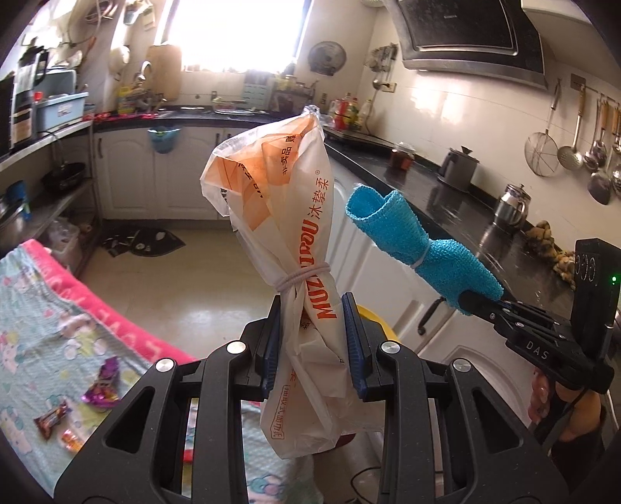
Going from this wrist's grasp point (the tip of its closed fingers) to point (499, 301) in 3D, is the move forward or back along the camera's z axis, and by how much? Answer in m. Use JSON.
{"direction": "forward", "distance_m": 0.028}

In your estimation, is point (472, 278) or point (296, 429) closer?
point (296, 429)

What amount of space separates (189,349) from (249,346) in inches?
36.95

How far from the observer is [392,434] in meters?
0.04

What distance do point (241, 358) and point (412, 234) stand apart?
156 mm

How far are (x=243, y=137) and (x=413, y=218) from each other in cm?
14.1

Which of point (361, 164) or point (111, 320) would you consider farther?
point (361, 164)

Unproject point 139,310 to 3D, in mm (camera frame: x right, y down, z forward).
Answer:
(-782, 294, 868)

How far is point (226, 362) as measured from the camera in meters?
0.07

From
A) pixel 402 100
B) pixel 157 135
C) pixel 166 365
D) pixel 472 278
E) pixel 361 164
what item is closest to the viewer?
pixel 166 365

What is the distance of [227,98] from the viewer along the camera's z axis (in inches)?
56.91

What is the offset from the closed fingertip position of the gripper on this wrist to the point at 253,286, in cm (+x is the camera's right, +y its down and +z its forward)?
(-29.1, 17.2, 106.5)

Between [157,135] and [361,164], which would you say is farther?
[157,135]

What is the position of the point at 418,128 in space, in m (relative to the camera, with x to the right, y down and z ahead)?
(0.608, -0.664, 1.122)

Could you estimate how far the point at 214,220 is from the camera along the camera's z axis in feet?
4.77

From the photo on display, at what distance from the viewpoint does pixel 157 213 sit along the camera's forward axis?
1.29 m

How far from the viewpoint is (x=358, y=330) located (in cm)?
8.8

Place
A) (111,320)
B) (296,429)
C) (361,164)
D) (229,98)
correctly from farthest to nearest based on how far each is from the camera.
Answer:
(229,98) → (361,164) → (111,320) → (296,429)

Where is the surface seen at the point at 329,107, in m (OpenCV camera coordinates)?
(0.149, -1.070, 1.616)

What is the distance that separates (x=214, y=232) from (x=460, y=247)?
1528 millimetres

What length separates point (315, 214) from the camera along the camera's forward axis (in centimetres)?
11.4

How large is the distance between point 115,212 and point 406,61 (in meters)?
2.03

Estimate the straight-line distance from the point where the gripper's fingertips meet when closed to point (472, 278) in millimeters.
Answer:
145

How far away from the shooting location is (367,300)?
2.146ft

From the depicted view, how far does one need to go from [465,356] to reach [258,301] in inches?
37.66

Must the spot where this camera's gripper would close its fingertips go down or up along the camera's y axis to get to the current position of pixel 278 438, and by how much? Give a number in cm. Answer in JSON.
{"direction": "down", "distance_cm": 6.4}

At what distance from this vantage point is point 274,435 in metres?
0.09
